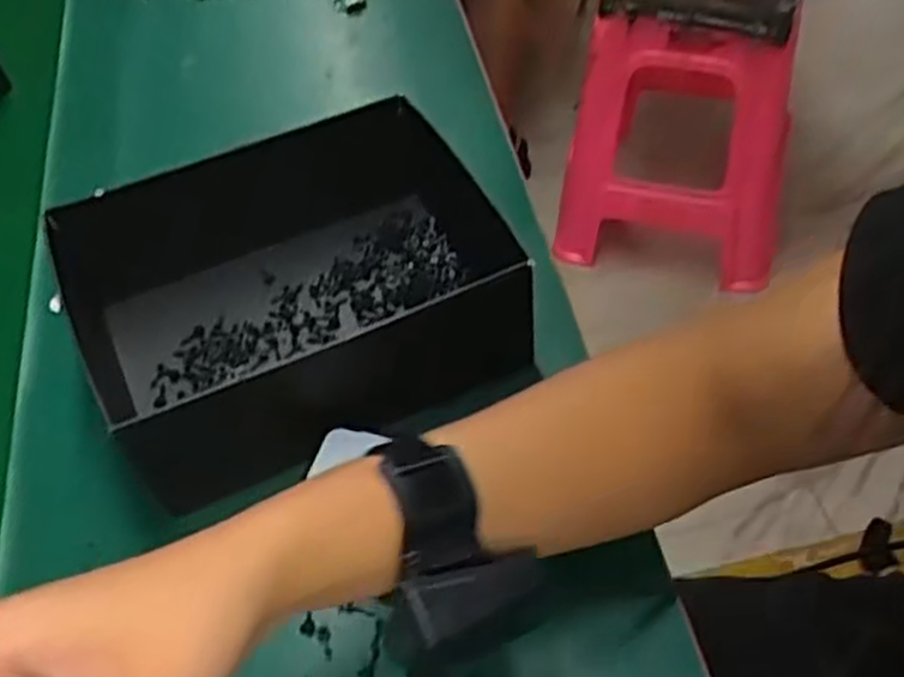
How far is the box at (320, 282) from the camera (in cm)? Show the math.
Edge pixels: (88, 379), (495, 207)
Physical size ≈ 26.4 cm
Apparent size = sqrt((495 - 88)^2 + (379 - 207)^2) = 442 px
Focal length ≈ 900 px
Depth = focal length * physical size / apparent size = 900 * 26.4 / 442 = 53.8 cm
